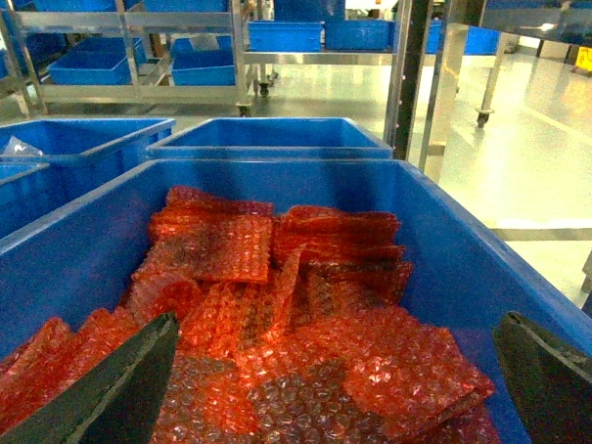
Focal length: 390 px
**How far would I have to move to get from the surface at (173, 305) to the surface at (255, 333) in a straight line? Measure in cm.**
Around 7.2 centimeters.

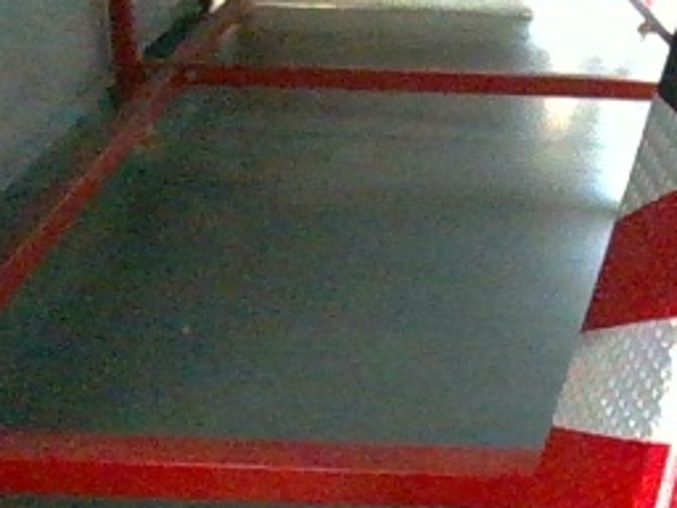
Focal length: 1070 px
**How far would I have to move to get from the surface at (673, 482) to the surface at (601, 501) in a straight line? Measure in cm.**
Around 5.7 centimeters.

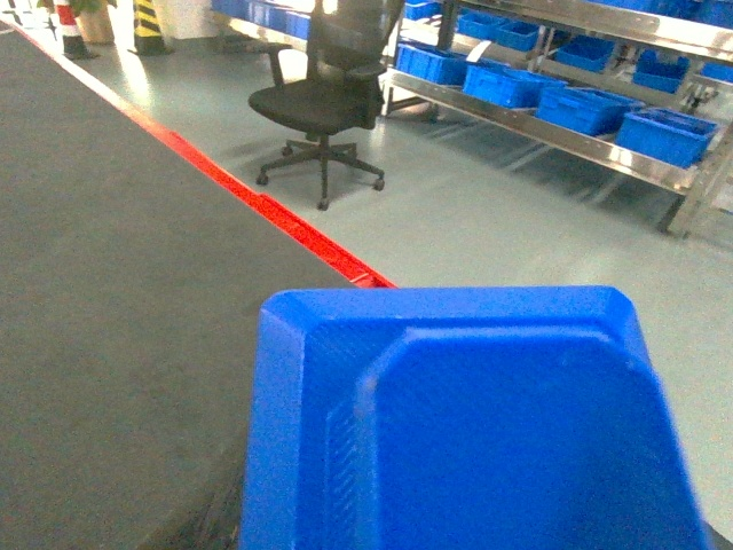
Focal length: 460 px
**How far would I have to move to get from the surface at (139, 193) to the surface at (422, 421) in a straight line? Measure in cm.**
Around 65.6 centimeters.

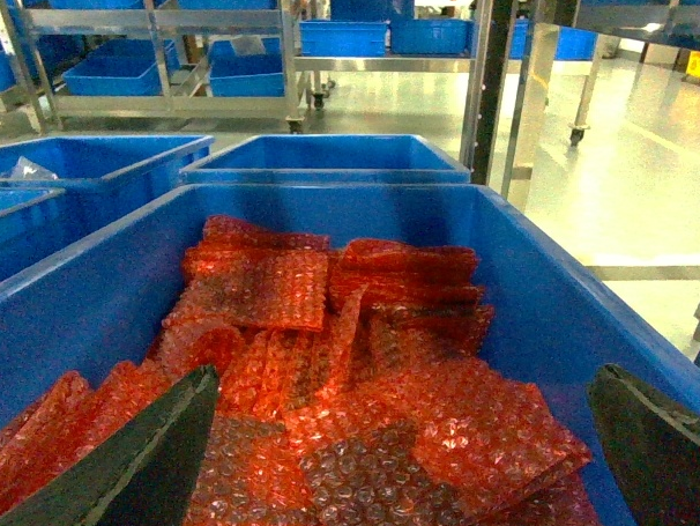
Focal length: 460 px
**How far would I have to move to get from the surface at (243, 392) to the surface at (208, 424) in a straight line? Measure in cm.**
Around 21.3 centimeters.

